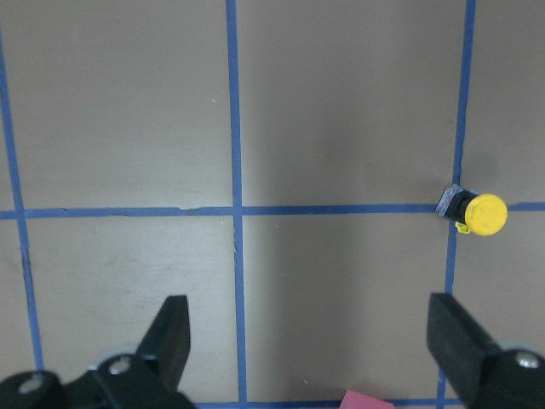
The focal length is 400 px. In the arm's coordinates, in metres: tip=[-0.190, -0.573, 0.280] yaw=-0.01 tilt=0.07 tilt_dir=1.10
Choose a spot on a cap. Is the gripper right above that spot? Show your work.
Cap: at (487, 209)
Going straight down, the gripper lands at: (288, 201)
Gap right in the image ≈ 0.178 m
Gap up in the image ≈ 0.001 m
Image right, in the arm's axes = (cos(yaw), sin(yaw)) = (cos(-0.01), sin(-0.01)) = (1.000, -0.010)
Image up, in the arm's axes = (-sin(yaw), cos(yaw)) = (0.010, 1.000)
Move = gap right * image right + gap up * image up = 0.178 * (1.000, -0.010) + 0.001 * (0.010, 1.000) = (0.178, -0.001) m
Target = tip + move = (-0.190, -0.573) + (0.178, -0.001) = (-0.012, -0.574) m
Distance to move = sqrt(0.178^2 + (-0.001)^2) = 0.178 m
Lined up (within 0.02 m)? 0.178 >= 0.02, so no
